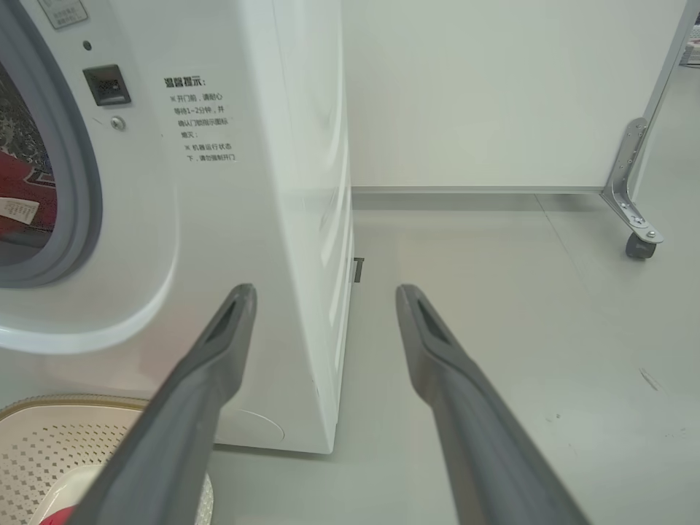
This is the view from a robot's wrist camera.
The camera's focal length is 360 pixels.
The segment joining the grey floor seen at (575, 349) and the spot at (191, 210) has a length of 62.3 cm.
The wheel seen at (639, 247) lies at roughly 74.8 cm from the camera.
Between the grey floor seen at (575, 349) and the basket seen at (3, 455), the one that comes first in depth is the basket.
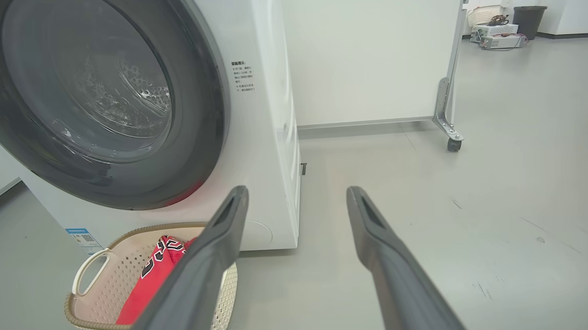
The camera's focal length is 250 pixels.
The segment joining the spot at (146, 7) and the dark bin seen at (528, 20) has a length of 320.8 cm.
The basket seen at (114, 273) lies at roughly 51.0 cm from the camera.
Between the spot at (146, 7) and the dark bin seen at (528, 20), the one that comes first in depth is the spot at (146, 7).
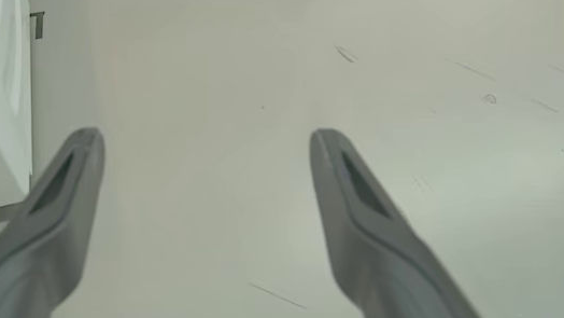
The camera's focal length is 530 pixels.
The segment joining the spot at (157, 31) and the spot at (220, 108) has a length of 21.7 cm.
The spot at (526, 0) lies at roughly 89.4 cm from the camera.
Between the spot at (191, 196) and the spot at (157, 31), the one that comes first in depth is the spot at (191, 196).
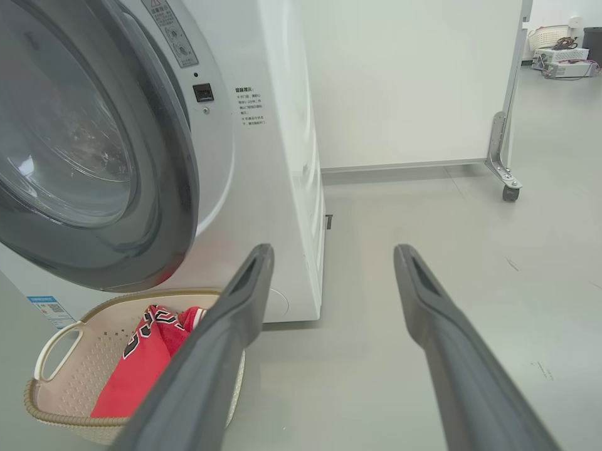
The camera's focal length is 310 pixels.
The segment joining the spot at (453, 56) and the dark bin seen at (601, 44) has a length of 236.6 cm.
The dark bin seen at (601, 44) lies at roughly 211.2 cm from the camera.
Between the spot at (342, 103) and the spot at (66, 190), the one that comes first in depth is the spot at (66, 190).
